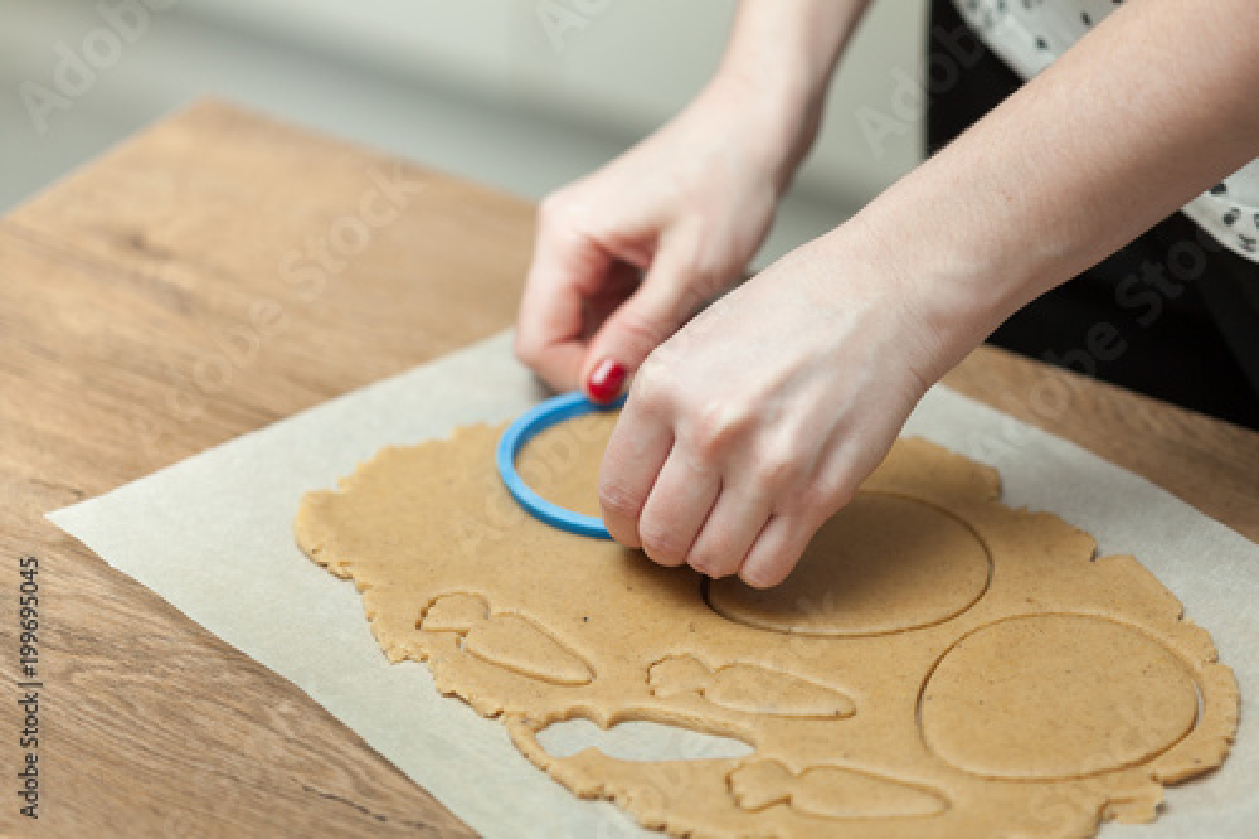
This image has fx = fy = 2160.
Which is the bigger of the two objects in reality, the cut circle in dough at (869, 575) or the rolled dough at (809, 663)?
A. the cut circle in dough
B. the rolled dough
B. the rolled dough
